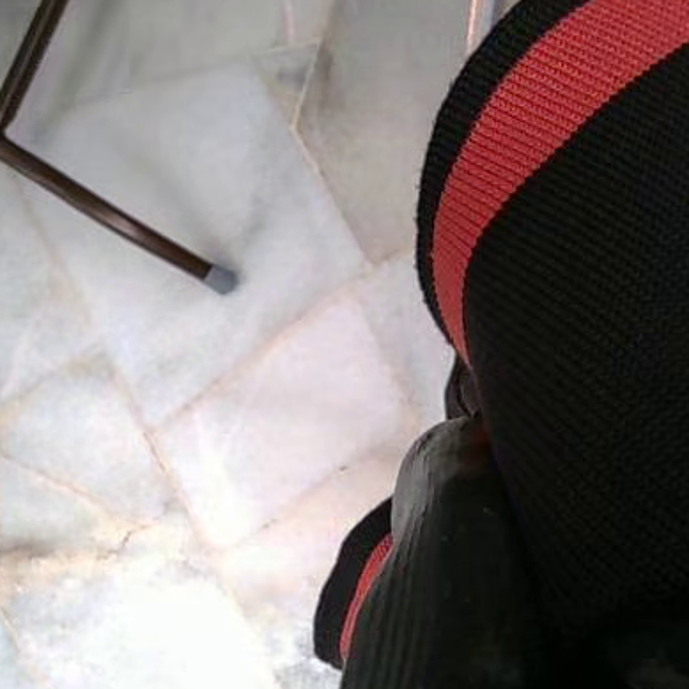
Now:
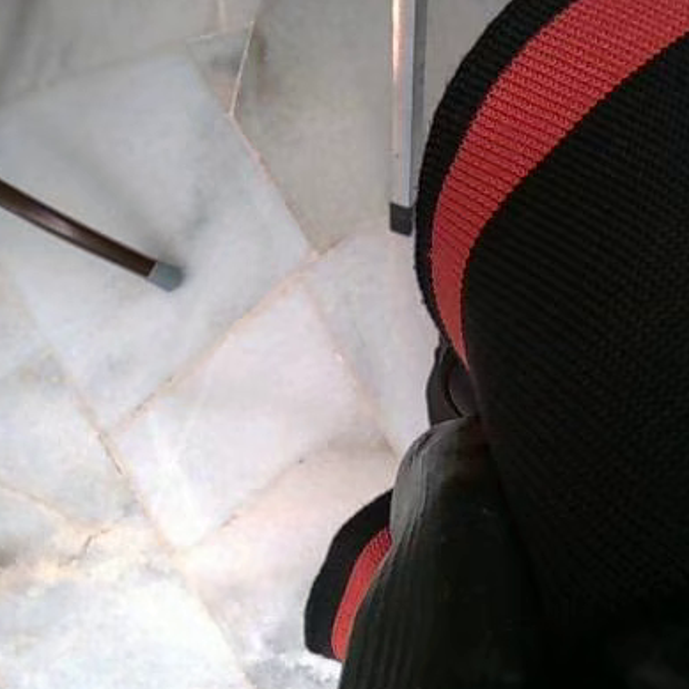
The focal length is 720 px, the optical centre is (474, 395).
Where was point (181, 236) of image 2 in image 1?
[238, 242]
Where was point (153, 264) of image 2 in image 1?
[209, 268]
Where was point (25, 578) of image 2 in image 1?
[63, 569]
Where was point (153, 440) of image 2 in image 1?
[198, 439]
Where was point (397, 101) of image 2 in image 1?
hidden
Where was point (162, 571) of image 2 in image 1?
[198, 569]
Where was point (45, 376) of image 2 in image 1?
[95, 371]
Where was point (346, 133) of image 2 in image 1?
[405, 150]
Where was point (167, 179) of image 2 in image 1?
[227, 186]
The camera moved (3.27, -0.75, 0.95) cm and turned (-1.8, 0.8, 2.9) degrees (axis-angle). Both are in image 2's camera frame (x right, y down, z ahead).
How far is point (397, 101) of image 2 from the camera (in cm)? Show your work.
Match in image 1: hidden, so can't triangulate
Estimated depth ~ 55.4 cm
